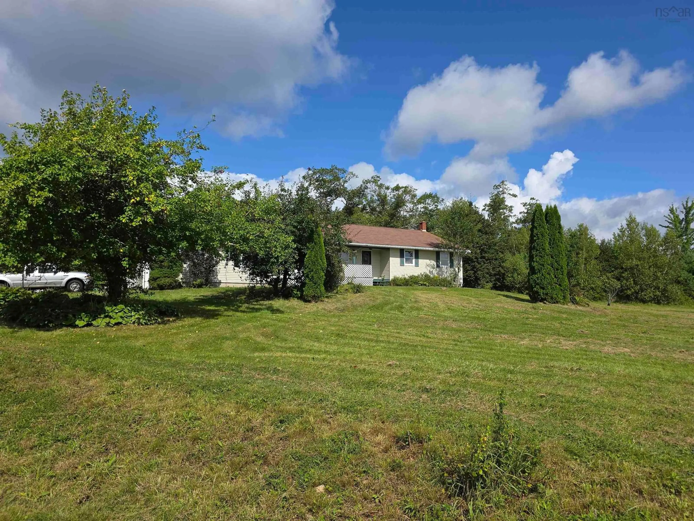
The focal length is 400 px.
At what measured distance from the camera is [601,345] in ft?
29.3

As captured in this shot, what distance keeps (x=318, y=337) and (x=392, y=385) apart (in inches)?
148

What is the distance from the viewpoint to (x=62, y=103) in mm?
10031

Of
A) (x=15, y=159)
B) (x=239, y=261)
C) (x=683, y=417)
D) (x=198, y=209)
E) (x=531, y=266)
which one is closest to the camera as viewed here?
(x=683, y=417)

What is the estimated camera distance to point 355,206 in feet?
150

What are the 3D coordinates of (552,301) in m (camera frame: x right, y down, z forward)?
(8.93, 1.79, 17.44)

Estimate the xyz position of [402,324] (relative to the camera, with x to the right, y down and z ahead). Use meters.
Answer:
(1.55, 1.78, 11.15)

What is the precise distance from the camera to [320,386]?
5.37m

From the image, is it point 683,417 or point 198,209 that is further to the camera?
point 198,209

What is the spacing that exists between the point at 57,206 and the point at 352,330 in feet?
23.1

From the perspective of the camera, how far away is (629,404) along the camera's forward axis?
4855 millimetres

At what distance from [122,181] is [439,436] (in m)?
8.68

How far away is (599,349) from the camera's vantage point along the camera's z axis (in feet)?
27.8

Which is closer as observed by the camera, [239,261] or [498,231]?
[239,261]

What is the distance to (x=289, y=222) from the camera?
15031 millimetres

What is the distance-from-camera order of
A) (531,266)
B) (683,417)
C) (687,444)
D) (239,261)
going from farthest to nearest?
(531,266) → (239,261) → (683,417) → (687,444)

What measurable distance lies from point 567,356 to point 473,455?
563cm

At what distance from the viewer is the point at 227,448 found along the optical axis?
365 cm

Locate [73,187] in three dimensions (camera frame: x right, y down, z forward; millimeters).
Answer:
(-5633, -1493, 8266)

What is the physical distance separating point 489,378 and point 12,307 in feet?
35.2

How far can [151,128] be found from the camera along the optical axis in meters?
10.1

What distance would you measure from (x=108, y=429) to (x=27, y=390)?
5.41 ft

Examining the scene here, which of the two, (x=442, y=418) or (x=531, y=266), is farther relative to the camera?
(x=531, y=266)
